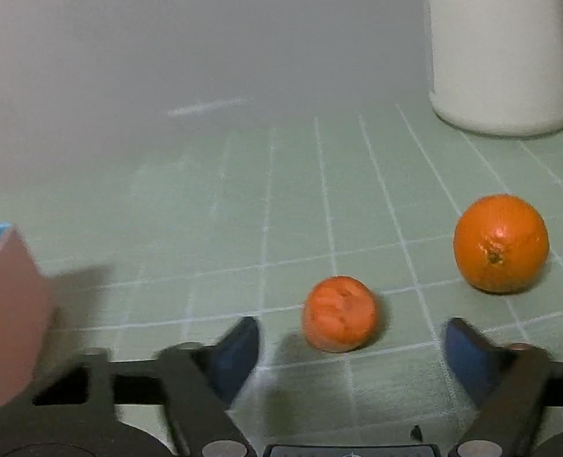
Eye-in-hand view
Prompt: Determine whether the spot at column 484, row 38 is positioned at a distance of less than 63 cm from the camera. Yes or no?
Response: Yes

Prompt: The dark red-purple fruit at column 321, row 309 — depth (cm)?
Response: I don't see a dark red-purple fruit.

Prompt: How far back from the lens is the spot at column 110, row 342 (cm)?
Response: 20.5 cm

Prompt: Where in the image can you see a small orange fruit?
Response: column 340, row 314

